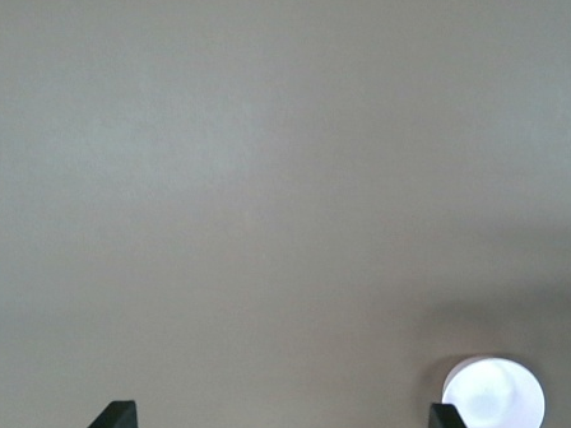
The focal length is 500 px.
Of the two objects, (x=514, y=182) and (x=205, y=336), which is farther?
(x=205, y=336)

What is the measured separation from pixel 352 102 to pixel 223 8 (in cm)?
18.1

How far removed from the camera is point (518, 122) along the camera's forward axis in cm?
55.6

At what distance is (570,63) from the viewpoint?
545mm

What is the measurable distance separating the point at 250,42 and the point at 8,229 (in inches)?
14.75

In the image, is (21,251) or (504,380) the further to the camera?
(21,251)

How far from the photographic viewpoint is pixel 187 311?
0.612 meters

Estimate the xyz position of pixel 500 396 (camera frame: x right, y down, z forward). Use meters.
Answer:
(0.260, 0.222, 0.570)

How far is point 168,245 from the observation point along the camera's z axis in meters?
0.608

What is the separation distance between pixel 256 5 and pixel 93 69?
205 mm

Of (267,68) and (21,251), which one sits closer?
(267,68)

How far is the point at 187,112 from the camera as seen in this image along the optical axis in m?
0.594

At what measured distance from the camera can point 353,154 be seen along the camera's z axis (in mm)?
578

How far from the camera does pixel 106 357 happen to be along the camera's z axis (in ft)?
2.057

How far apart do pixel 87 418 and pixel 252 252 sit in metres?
0.311

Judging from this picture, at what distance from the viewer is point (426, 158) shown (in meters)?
0.569

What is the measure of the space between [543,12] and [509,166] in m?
0.172

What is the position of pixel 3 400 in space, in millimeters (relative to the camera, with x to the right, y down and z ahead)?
(-368, 244, 646)

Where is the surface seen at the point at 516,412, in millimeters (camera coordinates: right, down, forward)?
(278, 238, 561)

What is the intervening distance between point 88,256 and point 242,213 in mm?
200

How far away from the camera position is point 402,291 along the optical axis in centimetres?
58.3
